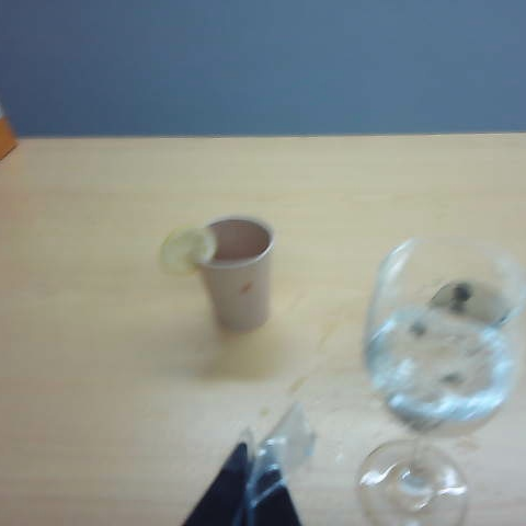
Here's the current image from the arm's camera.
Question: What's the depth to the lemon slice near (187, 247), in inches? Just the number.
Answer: 16.5

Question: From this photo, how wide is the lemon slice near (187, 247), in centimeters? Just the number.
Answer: 4.6

